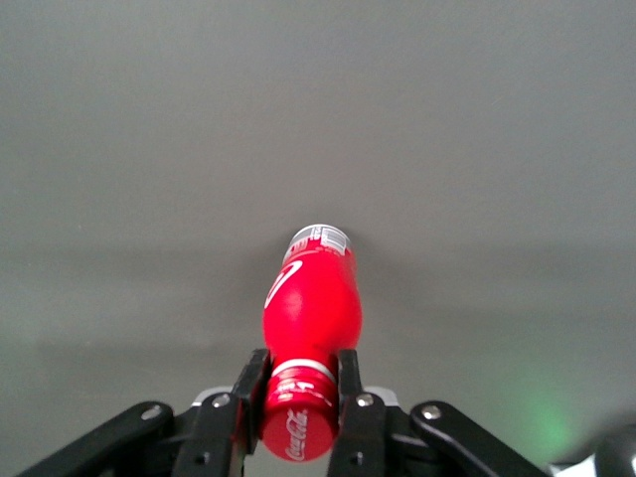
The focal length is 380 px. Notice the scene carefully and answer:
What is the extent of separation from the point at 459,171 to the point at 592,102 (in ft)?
0.353

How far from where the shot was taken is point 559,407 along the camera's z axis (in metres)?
0.385

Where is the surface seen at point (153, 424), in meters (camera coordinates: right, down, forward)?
(-0.045, 0.050, 0.101)

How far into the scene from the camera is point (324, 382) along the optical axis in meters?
0.135

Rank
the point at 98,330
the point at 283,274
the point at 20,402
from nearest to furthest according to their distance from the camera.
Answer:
the point at 283,274 → the point at 98,330 → the point at 20,402

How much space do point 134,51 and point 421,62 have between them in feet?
0.692

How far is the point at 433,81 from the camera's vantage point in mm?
284

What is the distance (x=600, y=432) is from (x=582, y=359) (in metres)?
0.101

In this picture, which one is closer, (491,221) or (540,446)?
(491,221)

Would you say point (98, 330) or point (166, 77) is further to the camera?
point (98, 330)

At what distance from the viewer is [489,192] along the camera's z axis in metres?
0.314

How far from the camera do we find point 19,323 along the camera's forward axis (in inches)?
14.19

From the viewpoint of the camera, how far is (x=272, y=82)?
0.285 metres

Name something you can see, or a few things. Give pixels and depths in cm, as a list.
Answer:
- coke bottle (309, 307): 17.5 cm

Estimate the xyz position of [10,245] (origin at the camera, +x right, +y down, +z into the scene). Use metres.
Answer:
(-0.276, 0.006, 0.335)

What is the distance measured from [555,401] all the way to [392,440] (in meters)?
0.376

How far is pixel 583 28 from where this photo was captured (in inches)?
10.58

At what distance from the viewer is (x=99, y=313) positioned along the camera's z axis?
358 mm
